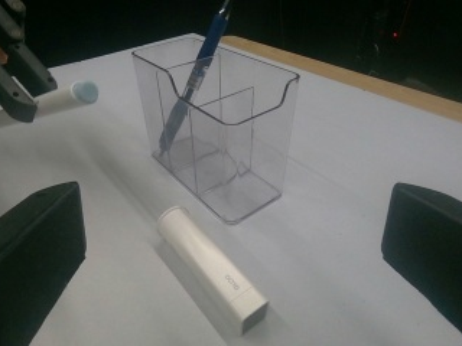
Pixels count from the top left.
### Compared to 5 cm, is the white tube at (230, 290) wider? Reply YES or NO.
NO

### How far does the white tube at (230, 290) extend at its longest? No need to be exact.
9 cm, roughly.

